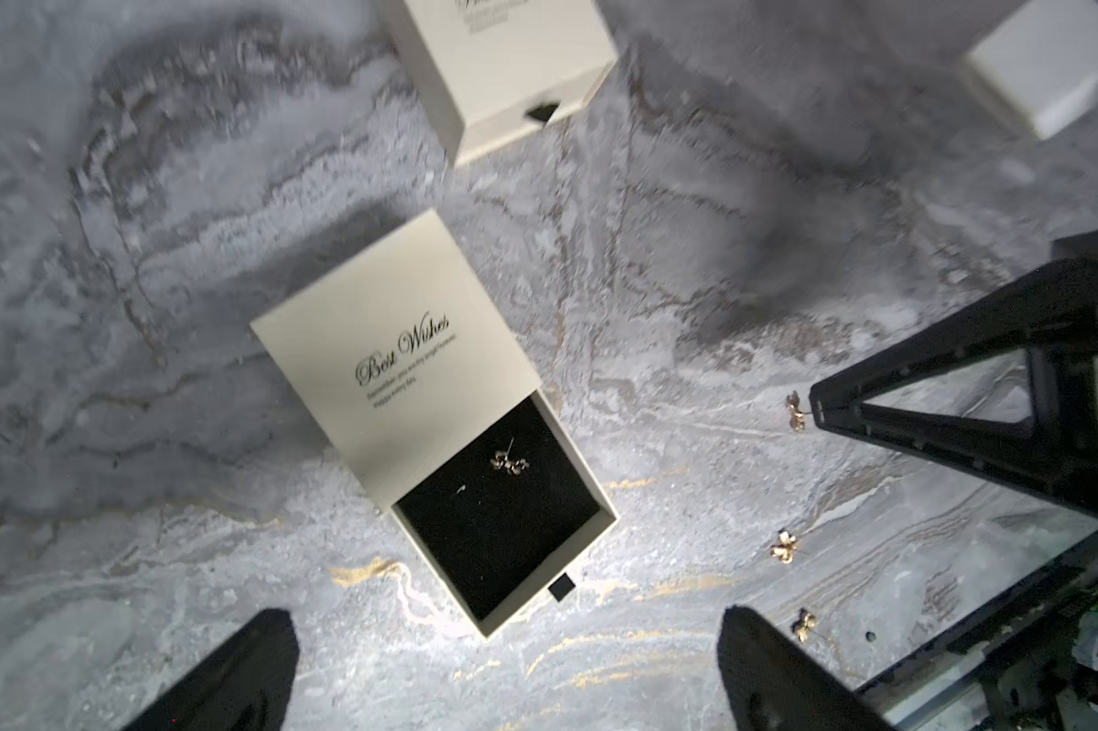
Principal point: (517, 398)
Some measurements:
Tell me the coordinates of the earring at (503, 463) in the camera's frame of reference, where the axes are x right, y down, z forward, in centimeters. (-0.3, 3.2, 18.8)
